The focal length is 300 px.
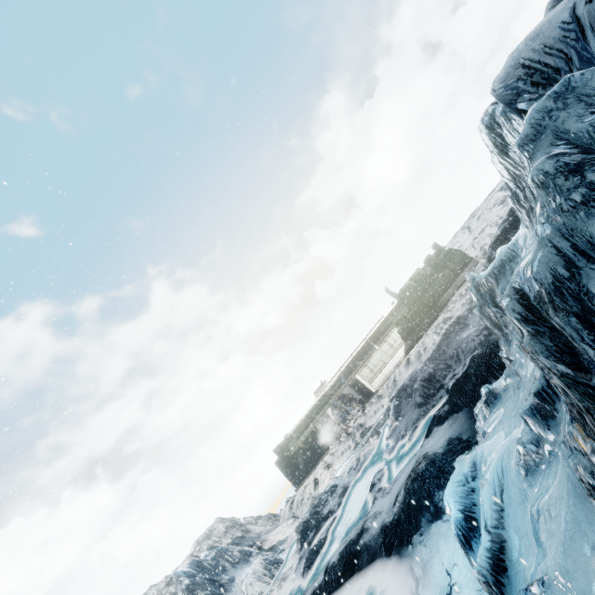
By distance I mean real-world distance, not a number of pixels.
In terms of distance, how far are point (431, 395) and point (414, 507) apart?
796 cm

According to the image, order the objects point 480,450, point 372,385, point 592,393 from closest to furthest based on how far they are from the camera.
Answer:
point 592,393, point 480,450, point 372,385

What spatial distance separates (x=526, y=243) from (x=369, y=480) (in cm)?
1635

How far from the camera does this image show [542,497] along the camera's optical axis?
473 cm

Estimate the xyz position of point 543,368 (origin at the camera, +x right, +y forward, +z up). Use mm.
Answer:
(3062, 3705, -886)

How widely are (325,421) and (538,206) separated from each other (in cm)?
3413

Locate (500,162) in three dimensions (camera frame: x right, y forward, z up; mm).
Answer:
(3873, 5672, 2579)

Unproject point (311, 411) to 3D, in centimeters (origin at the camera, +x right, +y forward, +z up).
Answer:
(179, 3694, -1414)

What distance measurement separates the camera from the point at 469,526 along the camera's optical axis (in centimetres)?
607

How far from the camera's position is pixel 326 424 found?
34.0 m

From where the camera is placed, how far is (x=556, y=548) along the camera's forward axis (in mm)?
4211

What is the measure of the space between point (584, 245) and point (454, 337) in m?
16.3

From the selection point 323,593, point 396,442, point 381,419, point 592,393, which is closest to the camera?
point 592,393

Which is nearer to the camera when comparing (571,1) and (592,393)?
(592,393)

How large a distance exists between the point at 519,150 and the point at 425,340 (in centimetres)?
2737

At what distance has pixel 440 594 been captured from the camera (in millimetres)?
6180

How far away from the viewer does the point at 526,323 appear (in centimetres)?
352

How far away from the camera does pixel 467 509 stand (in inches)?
249

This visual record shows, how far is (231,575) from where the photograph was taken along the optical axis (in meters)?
22.2

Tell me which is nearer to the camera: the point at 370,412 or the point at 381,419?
the point at 381,419

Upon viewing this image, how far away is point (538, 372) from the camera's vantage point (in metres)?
5.04

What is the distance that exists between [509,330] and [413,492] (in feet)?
19.4

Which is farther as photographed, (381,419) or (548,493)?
(381,419)
